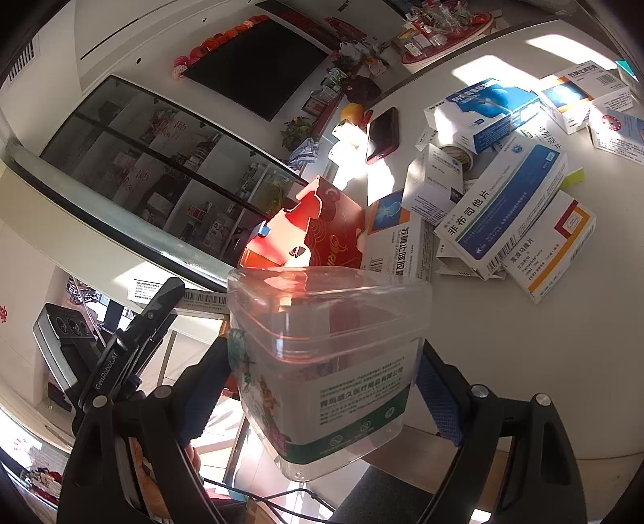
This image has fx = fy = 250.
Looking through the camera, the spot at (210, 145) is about 154 cm away.
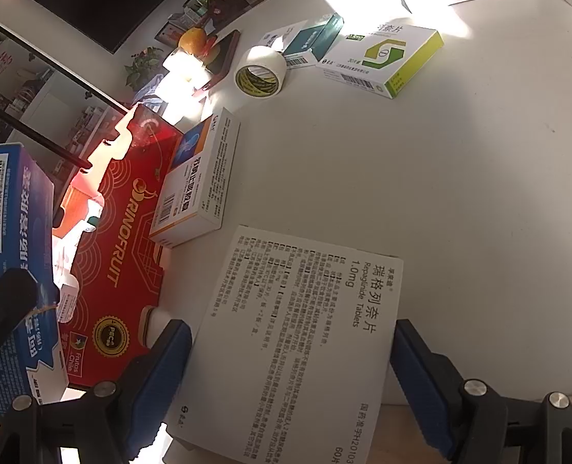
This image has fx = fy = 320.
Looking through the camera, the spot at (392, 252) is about 16 cm away.
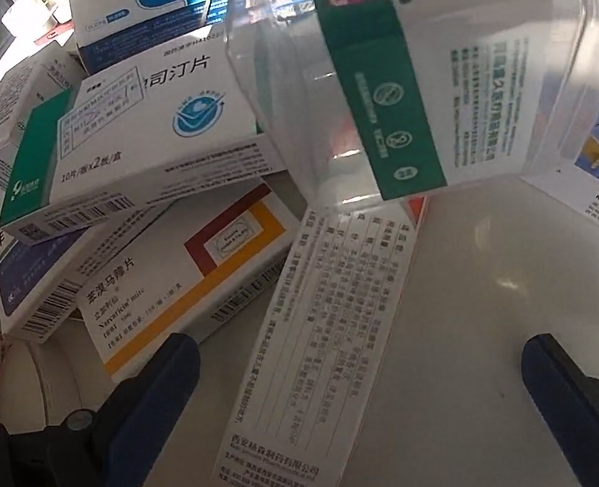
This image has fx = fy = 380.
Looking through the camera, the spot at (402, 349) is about 12 cm away.
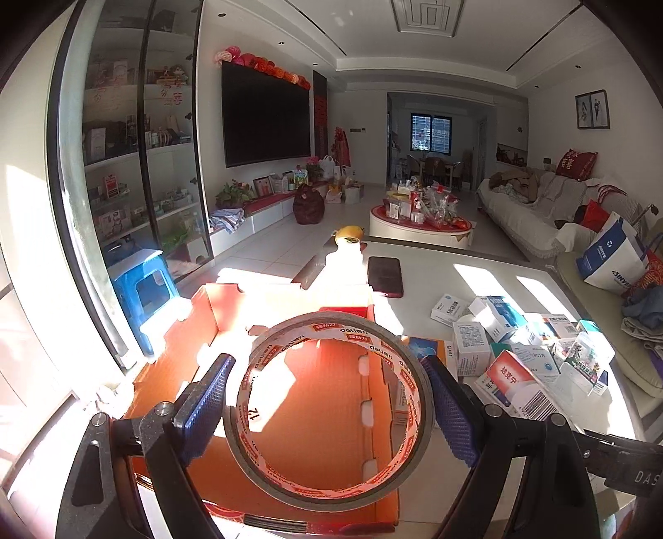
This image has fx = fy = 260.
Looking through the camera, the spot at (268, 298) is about 36 cm away.
